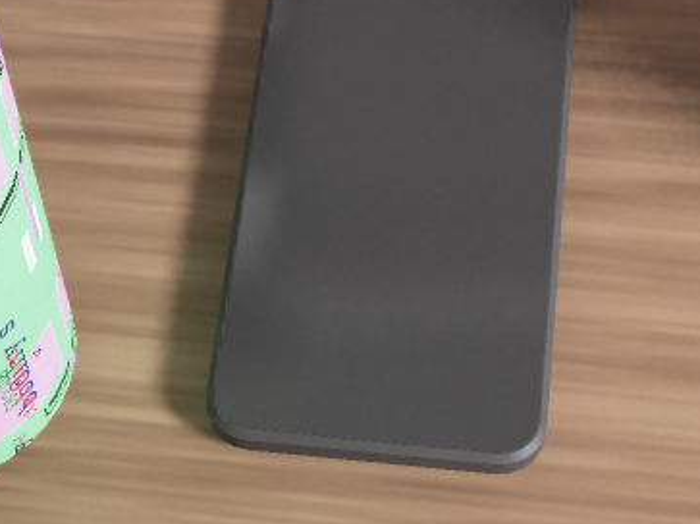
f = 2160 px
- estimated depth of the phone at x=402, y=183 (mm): 481
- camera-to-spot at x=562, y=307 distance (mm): 475
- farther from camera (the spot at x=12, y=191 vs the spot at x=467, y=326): spot at x=467, y=326
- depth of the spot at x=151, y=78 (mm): 507
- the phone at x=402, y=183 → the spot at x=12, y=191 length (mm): 116
